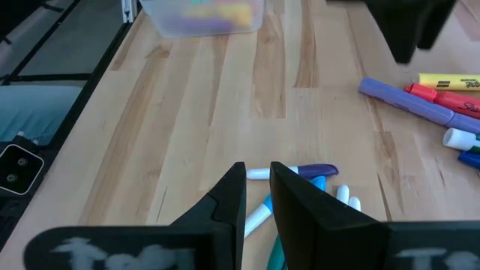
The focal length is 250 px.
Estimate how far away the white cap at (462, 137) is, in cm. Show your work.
True size ≈ 1.8 cm
Opposite edges: (459, 149), (464, 131)
Apparent size = √((464 - 459)² + (149 - 131)²) = 19 px
Distance = focal length × true size / apparent size = 250 × 1.8 / 19 = 23.7 cm
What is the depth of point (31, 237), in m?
0.240
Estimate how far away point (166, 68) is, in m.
0.361
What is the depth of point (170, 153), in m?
0.277
